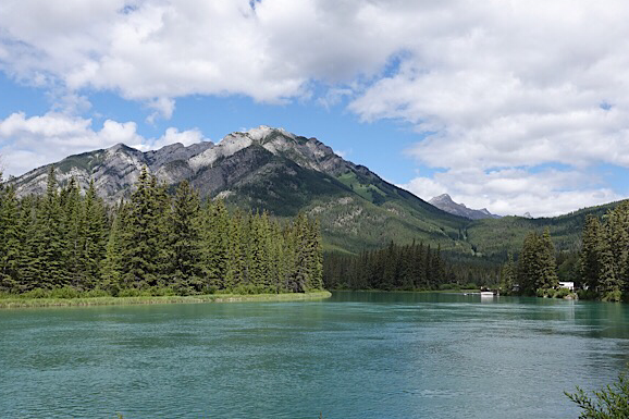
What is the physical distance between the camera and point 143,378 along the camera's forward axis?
1046 inches

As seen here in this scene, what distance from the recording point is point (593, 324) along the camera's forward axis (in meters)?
55.6

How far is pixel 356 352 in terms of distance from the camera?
1422 inches

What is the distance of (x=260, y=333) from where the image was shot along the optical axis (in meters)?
46.9

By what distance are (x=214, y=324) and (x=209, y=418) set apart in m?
35.6

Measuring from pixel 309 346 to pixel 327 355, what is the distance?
4421 mm

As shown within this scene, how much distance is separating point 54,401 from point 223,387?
6.75 metres

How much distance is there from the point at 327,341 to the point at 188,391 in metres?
19.6

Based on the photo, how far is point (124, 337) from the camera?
139ft

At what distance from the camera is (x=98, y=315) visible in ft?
211

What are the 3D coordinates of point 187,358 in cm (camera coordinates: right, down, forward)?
(-750, 886, 3271)

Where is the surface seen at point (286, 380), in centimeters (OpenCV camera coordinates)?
(-133, 825, 2641)

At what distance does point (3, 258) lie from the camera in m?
81.0

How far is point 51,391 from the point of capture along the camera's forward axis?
2365 centimetres

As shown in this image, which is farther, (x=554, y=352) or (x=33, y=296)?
(x=33, y=296)

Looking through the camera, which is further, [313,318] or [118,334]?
[313,318]

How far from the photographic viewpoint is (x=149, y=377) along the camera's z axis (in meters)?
26.8

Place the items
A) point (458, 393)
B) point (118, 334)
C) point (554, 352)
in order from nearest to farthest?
point (458, 393) → point (554, 352) → point (118, 334)

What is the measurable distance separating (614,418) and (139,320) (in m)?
53.5

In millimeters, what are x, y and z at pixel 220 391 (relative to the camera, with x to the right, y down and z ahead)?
(-4086, 7923, 23915)

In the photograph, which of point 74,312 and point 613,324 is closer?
point 613,324

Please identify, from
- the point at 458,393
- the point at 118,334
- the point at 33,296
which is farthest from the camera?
the point at 33,296

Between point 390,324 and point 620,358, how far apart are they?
28.2 m
